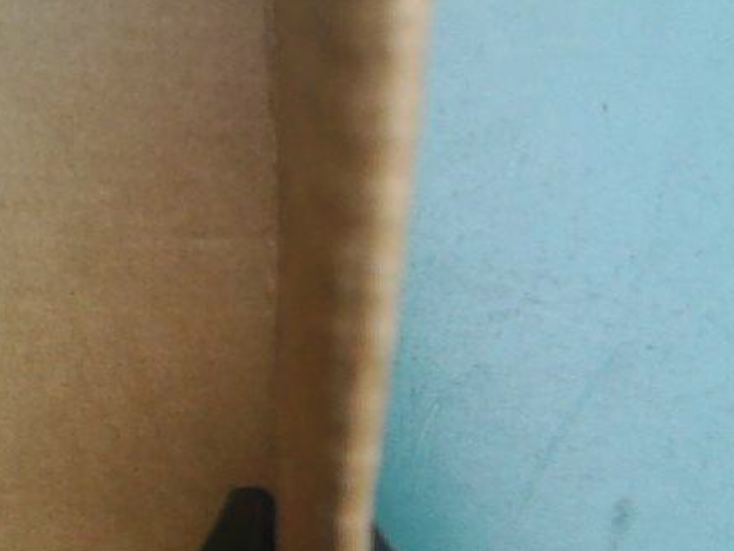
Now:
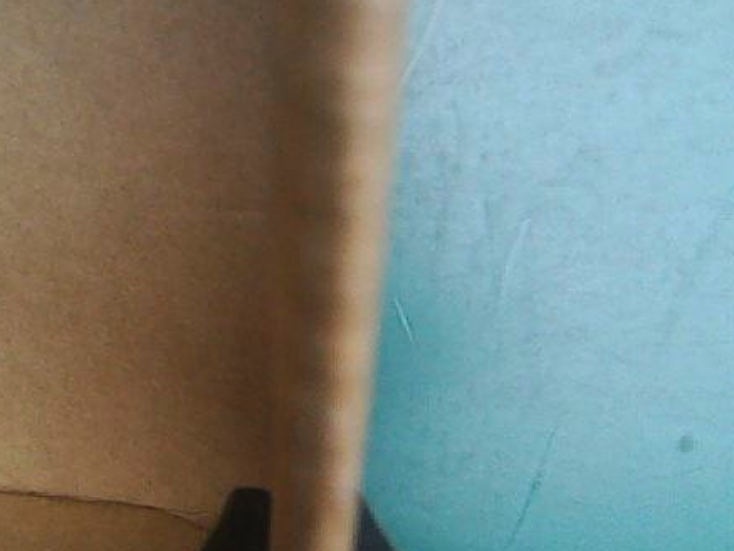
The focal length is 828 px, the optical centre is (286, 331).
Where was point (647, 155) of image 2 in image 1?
[519, 376]
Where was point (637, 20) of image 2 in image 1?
[518, 291]
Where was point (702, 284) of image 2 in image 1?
[552, 468]
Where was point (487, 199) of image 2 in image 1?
[413, 387]
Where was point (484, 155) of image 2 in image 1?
[414, 358]
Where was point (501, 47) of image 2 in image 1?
[431, 294]
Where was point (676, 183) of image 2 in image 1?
[537, 397]
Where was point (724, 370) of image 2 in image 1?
[564, 532]
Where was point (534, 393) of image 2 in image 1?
[432, 527]
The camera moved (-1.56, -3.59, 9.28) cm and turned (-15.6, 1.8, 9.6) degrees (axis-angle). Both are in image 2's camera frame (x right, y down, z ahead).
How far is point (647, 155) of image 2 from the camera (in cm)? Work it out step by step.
Same point in image 1: (519, 376)
Lens distortion: small
Without the rotation = (519, 376) rotated by (15.6, -1.8, -9.6) degrees = (483, 110)
Parallax in x = 483 - 647 = -164 px
Pixels from centre = 483 - 286 = 197 px
Depth = (focal length · move right - pixels from centre · move ahead) / parallax = (828 · (-1.56) - 197 · 9.28) / (-164) = (-1291.68 - 1828.16) / (-164) = -3119.84 / (-164) = 19.0 cm
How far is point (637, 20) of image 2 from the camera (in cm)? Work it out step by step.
Same point in image 1: (518, 291)
Lens distortion: small
Without the rotation = (518, 291) rotated by (15.6, -1.8, -9.6) degrees = (473, 19)
Parallax in x = 473 - 637 = -164 px
Pixels from centre = 473 - 286 = 187 px
Depth = (focal length · move right - pixels from centre · move ahead) / parallax = (828 · (-1.56) - 187 · 9.28) / (-164) = (-1291.68 - 1735.36) / (-164) = -3027.04 / (-164) = 18.5 cm
